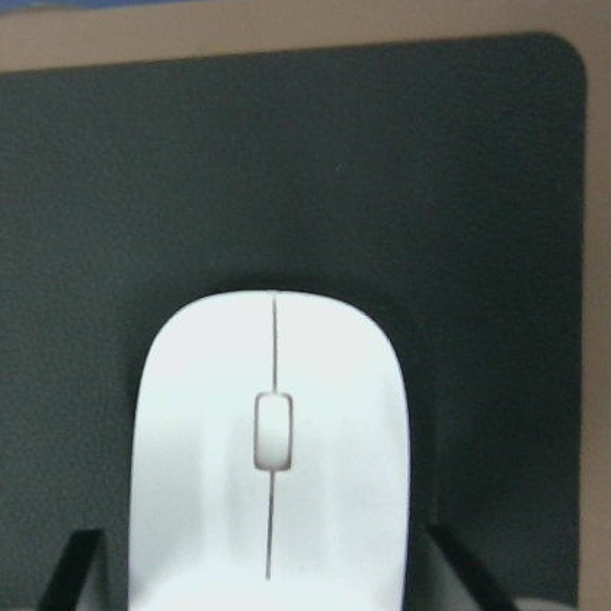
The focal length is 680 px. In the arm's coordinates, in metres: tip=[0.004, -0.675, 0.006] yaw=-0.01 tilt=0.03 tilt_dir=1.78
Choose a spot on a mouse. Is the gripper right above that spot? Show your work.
Mouse: at (269, 495)
Where the gripper would land: (259, 558)
Gap right in the image ≈ 0.002 m
Gap up in the image ≈ 0.021 m
Image right, in the arm's axes = (cos(yaw), sin(yaw)) = (cos(-0.01), sin(-0.01)) = (1.000, -0.010)
Image up, in the arm's axes = (-sin(yaw), cos(yaw)) = (0.010, 1.000)
Move = gap right × image right + gap up × image up = 0.002 × (1.000, -0.010) + 0.021 × (0.010, 1.000) = (0.002, 0.021) m
Goal = tip + move = (0.004, -0.675) + (0.002, 0.021) = (0.006, -0.654) m
Length of the move = √(0.002² + 0.021²) = 0.021 m
Lined up (within 0.02 m)? 0.021 ≥ 0.02, so no
